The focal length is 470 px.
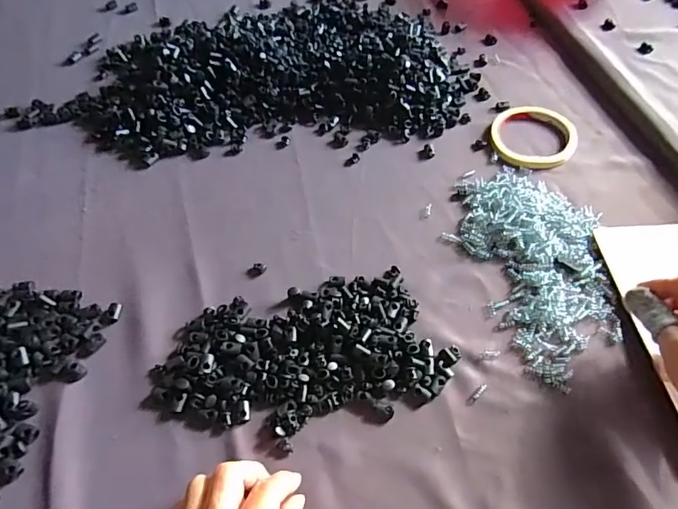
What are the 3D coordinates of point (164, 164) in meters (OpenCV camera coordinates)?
(-0.179, -0.093, 0.499)

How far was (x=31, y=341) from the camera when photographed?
384 millimetres

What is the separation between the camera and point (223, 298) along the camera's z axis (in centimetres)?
41.3

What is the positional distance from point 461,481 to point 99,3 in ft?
2.382

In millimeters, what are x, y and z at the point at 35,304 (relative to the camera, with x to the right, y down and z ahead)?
(-252, 42, 406)

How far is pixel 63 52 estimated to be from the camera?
0.602m

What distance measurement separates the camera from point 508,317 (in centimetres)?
40.1

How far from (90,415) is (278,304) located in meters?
0.160

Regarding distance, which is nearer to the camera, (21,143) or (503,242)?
(503,242)

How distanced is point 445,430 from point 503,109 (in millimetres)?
379

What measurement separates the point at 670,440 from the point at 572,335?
0.101 meters

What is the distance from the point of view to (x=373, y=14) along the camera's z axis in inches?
25.25

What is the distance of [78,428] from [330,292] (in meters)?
0.211

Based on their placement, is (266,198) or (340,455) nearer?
(340,455)

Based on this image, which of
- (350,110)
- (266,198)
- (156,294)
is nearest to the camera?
(156,294)

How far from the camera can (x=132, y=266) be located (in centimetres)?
43.2

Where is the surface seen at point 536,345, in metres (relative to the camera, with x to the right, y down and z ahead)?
(0.166, 0.076, 0.387)

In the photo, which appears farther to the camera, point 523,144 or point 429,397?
point 523,144

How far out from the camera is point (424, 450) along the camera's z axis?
34.6 cm

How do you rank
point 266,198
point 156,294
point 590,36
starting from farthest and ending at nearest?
point 590,36 → point 266,198 → point 156,294

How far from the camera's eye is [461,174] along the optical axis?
1.625 ft

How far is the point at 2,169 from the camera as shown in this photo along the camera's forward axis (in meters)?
0.500

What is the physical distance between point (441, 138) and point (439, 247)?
148 mm
